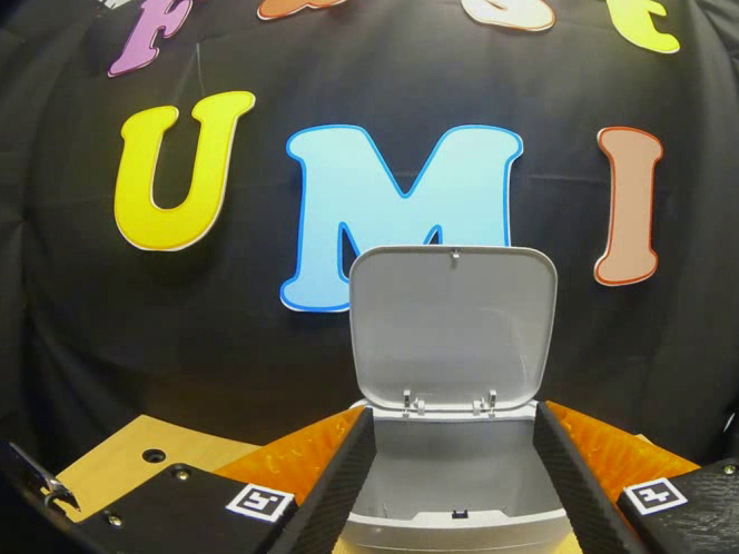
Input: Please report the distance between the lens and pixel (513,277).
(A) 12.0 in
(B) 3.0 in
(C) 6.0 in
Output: A
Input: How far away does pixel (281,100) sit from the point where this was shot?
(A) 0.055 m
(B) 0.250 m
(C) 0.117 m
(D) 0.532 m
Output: D
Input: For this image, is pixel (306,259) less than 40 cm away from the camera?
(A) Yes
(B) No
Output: B
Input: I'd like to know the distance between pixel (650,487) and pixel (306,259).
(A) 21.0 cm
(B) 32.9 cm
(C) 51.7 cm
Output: C
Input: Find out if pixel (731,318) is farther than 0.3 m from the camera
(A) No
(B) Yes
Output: B
